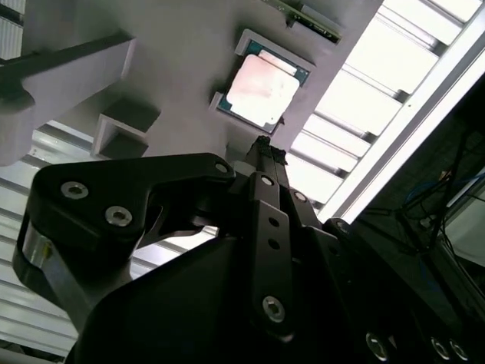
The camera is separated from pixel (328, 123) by 0.252 meters.
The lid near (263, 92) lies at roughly 0.219 meters from the camera.
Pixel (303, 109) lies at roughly 0.239 meters from the camera.
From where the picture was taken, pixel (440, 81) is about 0.230 meters away.
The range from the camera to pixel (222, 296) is 0.069 meters.
